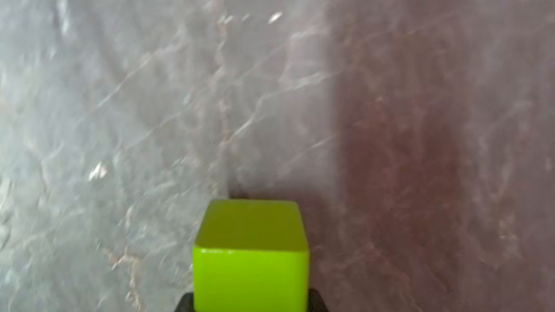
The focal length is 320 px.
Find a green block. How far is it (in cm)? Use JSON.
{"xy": [251, 250], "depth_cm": 8.0}
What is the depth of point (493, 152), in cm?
15.0
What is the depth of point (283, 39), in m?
0.115
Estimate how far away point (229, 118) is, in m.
0.116
